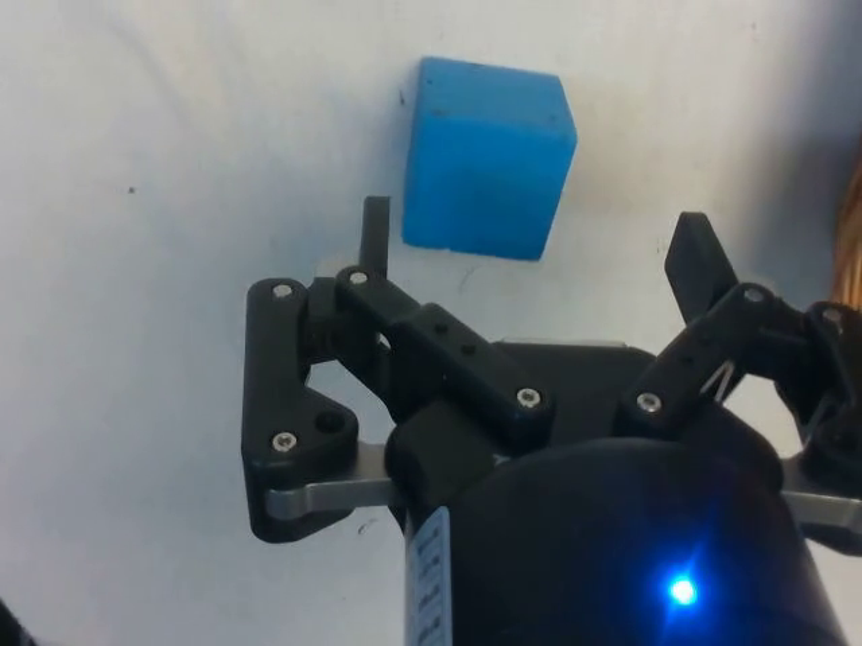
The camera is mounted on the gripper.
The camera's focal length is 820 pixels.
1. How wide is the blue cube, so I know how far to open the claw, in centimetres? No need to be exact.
5cm, roughly.
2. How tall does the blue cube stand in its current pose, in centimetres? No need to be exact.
Its top is 5cm up.
